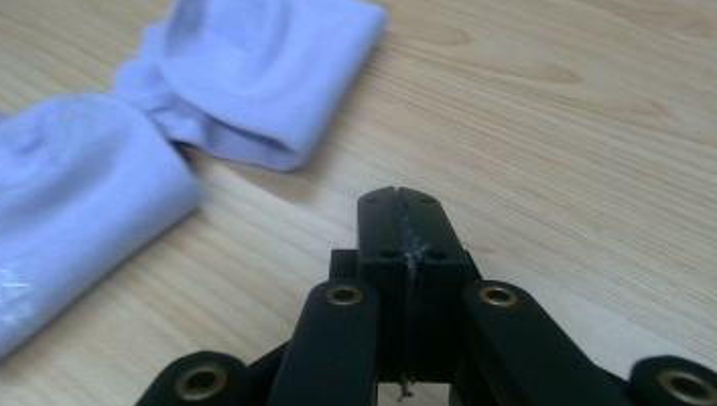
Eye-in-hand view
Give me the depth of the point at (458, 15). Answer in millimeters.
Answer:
211
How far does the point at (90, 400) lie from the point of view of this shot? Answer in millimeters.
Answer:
127
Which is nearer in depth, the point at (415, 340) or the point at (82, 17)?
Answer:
point at (415, 340)
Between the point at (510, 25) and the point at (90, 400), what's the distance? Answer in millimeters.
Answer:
221
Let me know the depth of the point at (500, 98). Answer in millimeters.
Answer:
185
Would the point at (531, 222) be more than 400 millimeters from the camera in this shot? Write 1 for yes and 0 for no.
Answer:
0
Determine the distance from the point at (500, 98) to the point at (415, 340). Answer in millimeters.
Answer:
135
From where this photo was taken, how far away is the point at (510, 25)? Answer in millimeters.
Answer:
207
